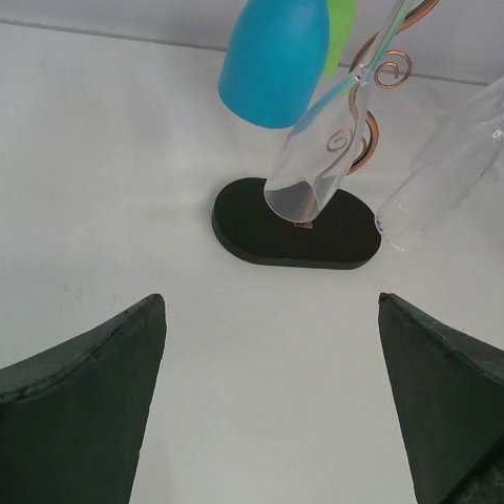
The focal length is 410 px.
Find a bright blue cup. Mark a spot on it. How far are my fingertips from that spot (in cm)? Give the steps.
Where the fingertips would meet: pixel (271, 303), depth ≈ 14.9 cm
Bright blue cup: pixel (277, 51), depth ≈ 29.3 cm
Forward = object depth - fingertip depth = 29.3 - 14.9 = 14.4 cm
Right of the fingertips ≈ 0.3 cm
Down from the fingertips ≈ -16.3 cm
Total distance = sqrt(forward^2 + right^2 + down^2) = sqrt(14.4^2 + 0.3^2 + (-16.3)^2) = 21.8 cm
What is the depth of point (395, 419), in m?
0.42
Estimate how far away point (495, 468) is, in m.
0.07
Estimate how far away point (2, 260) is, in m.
0.39
